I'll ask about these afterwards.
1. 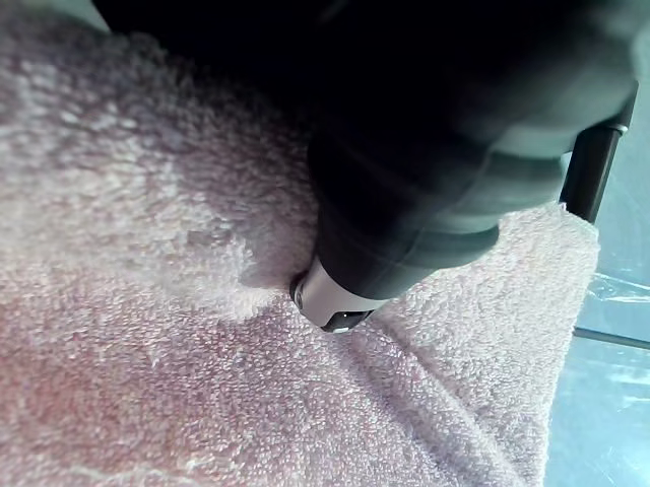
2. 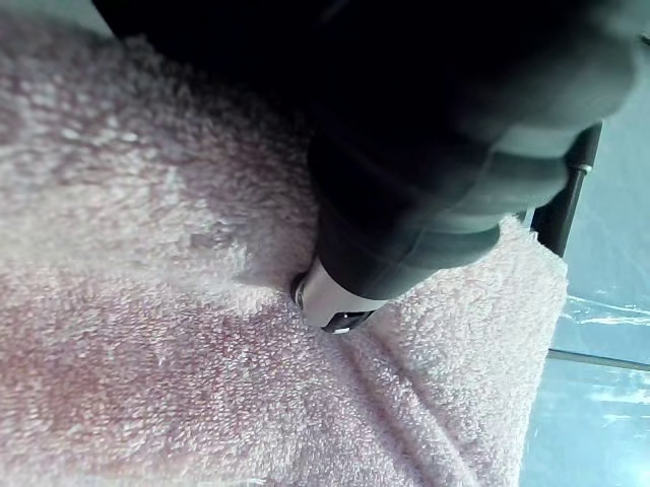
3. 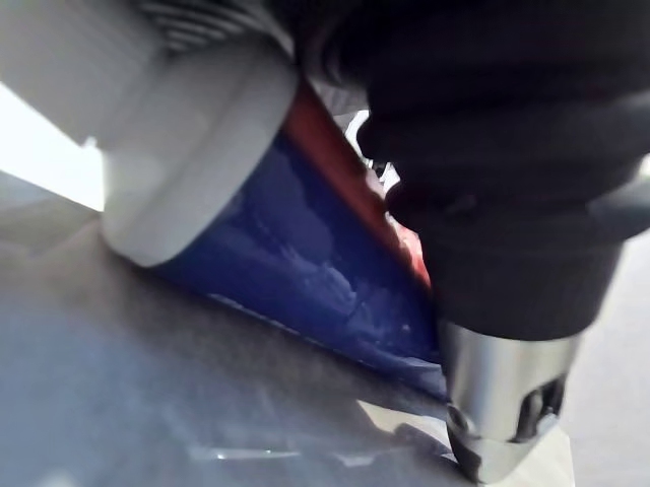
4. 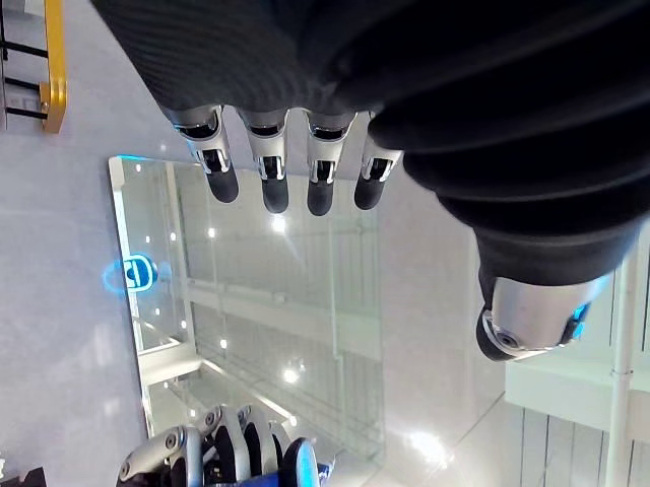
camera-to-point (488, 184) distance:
5.5 centimetres.
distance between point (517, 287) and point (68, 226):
45.0 centimetres.
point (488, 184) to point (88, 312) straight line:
45.8 centimetres.
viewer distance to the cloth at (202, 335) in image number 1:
11.1 centimetres.
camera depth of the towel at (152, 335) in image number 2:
10.1 centimetres.
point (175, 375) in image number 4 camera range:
46.1 centimetres.
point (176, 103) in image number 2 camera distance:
8.7 centimetres.
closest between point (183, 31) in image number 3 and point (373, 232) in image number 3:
Point (183, 31) in image number 3.
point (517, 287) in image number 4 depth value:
17.6 centimetres.
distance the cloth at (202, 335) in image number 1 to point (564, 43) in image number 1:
11.9 centimetres.
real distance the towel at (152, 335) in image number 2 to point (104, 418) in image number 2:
2.9 centimetres.
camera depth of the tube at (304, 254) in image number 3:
7.4 centimetres.
